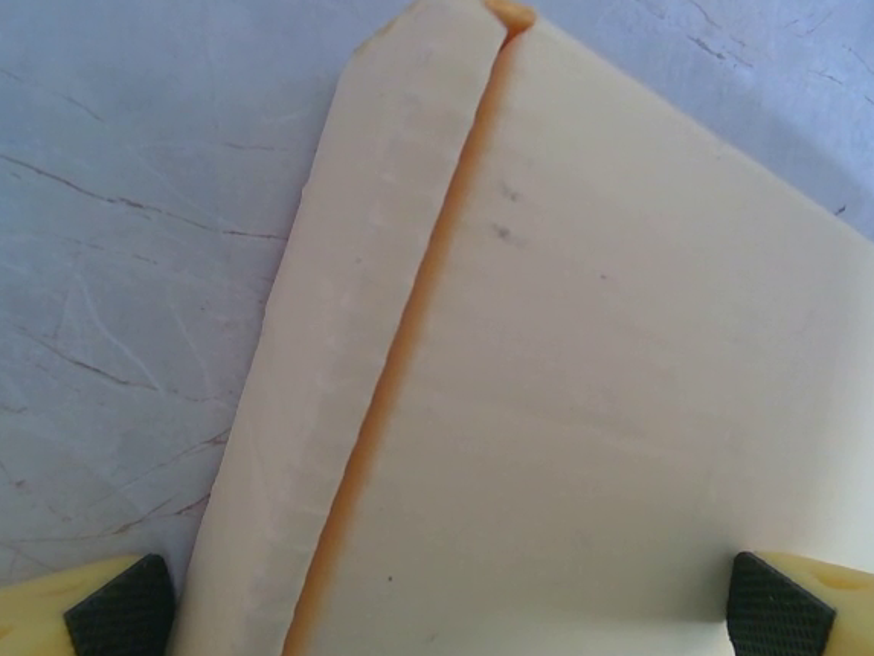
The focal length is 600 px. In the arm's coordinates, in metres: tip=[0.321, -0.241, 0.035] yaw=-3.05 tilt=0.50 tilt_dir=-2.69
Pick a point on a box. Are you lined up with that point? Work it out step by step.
Box: at (616, 388)
Where the gripper would land: (444, 585)
Offset right in the picture: about 0.028 m
Offset up in the picture: about 0.030 m
Picture right, in the arm's axes = (cos(yaw), sin(yaw)) = (cos(-3.05), sin(-3.05)) = (-0.996, -0.091)
Picture up, in the arm's axes = (-sin(yaw), cos(yaw)) = (0.091, -0.996)
Move = offset right * picture right + offset up * picture up = 0.028 * (-0.996, -0.091) + 0.030 * (0.091, -0.996) = (-0.025, -0.032) m
Target = tip + move = (0.321, -0.241) + (-0.025, -0.032) = (0.296, -0.273) m
Distance to move = sqrt((-0.025)^2 + (-0.032)^2) = 0.041 m
Lined up (within 0.02 m)? 0.041 >= 0.02, so no
